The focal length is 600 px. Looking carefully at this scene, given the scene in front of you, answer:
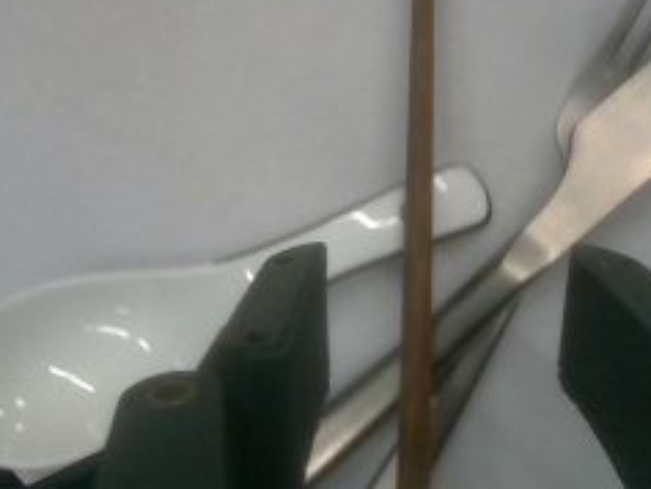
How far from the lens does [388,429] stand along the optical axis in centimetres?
14.3

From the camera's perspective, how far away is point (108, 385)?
0.485 ft

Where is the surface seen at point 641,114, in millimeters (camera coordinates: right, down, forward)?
(72, -30, 129)

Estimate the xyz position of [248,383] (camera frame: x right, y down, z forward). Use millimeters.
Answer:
(-9, 17, 73)

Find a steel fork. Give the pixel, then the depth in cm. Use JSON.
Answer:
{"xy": [649, 23], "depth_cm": 14.7}

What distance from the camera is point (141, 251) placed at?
0.543ft

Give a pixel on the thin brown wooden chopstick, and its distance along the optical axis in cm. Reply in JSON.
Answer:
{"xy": [418, 248], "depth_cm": 14.2}

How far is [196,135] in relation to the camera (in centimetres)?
16.7

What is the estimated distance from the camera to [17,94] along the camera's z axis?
0.18 m

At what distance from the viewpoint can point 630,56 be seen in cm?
14.6

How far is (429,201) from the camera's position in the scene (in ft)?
0.47

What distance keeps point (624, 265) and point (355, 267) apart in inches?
2.69

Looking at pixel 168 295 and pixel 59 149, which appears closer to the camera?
pixel 168 295

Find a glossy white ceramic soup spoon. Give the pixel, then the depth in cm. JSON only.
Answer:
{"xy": [70, 364], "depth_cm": 15.0}

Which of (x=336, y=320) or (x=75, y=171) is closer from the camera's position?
(x=336, y=320)

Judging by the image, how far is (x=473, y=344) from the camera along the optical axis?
135 mm

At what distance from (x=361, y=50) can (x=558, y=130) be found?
0.186 feet

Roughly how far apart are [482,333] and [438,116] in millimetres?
58

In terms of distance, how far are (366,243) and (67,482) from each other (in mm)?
89
